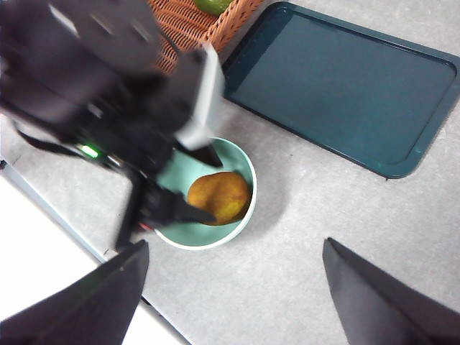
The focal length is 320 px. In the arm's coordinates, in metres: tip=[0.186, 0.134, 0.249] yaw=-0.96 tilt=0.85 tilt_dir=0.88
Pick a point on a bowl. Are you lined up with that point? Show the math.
Bowl: at (241, 215)
Where the gripper would land if it went straight down: (300, 297)
Offset right in the picture ~ -0.053 m
Offset up in the picture ~ 0.078 m
Picture right, in the arm's axes = (cos(yaw), sin(yaw)) = (cos(-0.96), sin(-0.96)) = (0.574, -0.819)
Picture up, in the arm's axes = (-sin(yaw), cos(yaw)) = (0.819, 0.574)
Move = offset right * picture right + offset up * picture up = -0.053 * (0.574, -0.819) + 0.078 * (0.819, 0.574) = (0.033, 0.088) m
Target = tip + move = (0.186, 0.134) + (0.033, 0.088) = (0.219, 0.222) m
Length of the move = sqrt(0.033**2 + 0.088**2) = 0.094 m
Lined up (within 0.02 m)? 0.094 >= 0.02, so no
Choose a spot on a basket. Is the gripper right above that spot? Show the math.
Basket: at (191, 21)
Where the gripper would land if it went straight down: (300, 297)
Offset right in the picture ~ -0.129 m
Offset up in the picture ~ 0.382 m
Picture right, in the arm's axes = (cos(yaw), sin(yaw)) = (cos(-0.96), sin(-0.96)) = (0.574, -0.819)
Picture up, in the arm's axes = (-sin(yaw), cos(yaw)) = (0.819, 0.574)
Move = offset right * picture right + offset up * picture up = -0.129 * (0.574, -0.819) + 0.382 * (0.819, 0.574) = (0.239, 0.325) m
Target = tip + move = (0.186, 0.134) + (0.239, 0.325) = (0.425, 0.459) m
Length of the move = sqrt(0.239**2 + 0.325**2) = 0.403 m
Lined up (within 0.02 m)? 0.403 >= 0.02, so no
